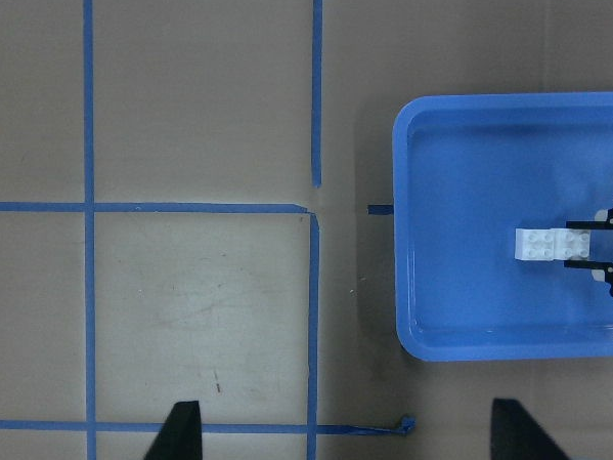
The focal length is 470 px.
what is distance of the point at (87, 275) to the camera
515mm.
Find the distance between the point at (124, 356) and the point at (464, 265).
381mm.
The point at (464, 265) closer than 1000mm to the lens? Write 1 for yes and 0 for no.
1
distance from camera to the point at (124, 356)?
518mm.
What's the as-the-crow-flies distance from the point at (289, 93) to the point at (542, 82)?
268mm.
